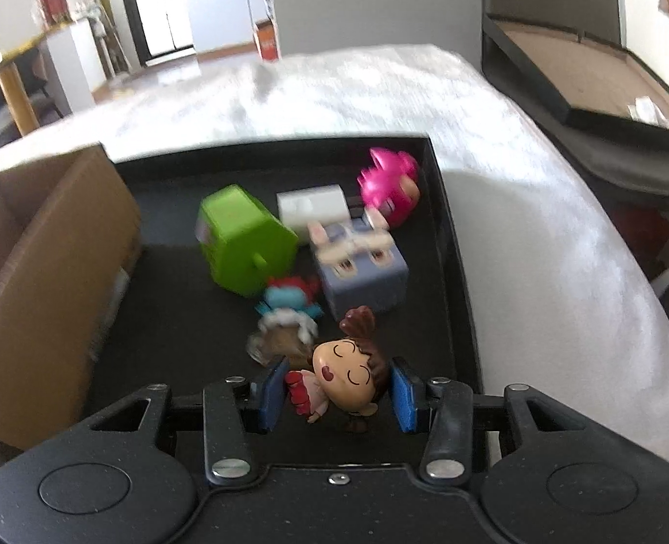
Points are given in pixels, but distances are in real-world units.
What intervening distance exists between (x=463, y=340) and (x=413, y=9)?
146.7cm

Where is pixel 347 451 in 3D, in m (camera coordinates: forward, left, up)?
(0.147, -0.006, -0.080)

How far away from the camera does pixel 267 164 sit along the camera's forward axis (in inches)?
11.24

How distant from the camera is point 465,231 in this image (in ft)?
0.754

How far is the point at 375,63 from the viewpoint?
47.3 cm

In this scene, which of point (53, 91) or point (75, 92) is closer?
point (53, 91)

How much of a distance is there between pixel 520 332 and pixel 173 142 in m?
0.408

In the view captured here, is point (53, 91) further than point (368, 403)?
Yes

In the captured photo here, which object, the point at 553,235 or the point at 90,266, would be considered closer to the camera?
the point at 90,266

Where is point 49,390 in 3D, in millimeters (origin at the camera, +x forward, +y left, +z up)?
(138, 149, -61)

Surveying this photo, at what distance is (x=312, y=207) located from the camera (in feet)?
0.750

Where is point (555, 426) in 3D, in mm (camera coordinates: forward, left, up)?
(69, -52, -36)

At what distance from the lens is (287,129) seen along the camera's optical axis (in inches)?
14.28

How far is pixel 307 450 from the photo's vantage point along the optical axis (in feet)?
0.487

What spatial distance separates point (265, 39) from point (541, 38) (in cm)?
166.3

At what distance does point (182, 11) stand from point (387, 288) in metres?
3.153

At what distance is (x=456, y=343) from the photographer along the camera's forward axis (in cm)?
17.0

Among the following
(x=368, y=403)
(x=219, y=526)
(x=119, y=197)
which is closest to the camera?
(x=219, y=526)

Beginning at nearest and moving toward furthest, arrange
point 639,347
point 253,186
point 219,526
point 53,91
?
point 219,526 → point 639,347 → point 253,186 → point 53,91

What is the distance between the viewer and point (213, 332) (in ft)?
0.637

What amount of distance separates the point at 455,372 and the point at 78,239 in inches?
8.40

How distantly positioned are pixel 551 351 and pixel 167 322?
0.717 ft

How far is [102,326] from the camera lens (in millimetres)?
190
